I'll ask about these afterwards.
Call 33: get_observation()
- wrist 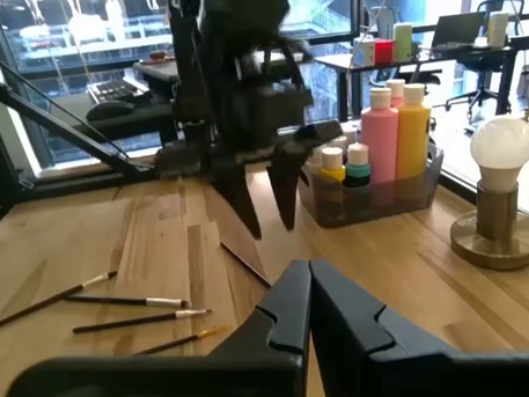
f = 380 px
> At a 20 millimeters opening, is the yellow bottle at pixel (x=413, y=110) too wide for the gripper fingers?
Yes.
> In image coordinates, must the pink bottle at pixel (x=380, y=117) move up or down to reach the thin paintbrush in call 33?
Down.
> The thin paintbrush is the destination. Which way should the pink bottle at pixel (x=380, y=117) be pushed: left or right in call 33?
Left.
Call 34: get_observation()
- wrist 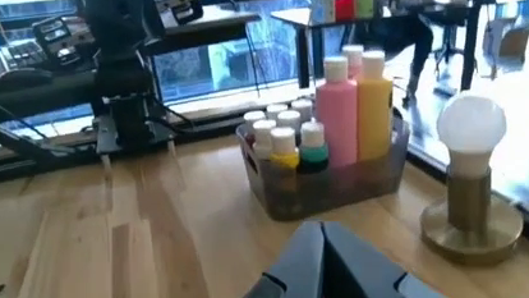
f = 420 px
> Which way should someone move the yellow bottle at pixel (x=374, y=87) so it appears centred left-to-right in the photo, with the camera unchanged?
Left.
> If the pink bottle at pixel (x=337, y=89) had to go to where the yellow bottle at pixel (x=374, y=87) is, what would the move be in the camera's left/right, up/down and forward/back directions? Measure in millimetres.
44 millimeters to the right, then 5 millimeters up, then 10 millimeters forward.
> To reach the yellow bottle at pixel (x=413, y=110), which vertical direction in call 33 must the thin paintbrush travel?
Up.
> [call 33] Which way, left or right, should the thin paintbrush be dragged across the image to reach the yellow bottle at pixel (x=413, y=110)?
Right.
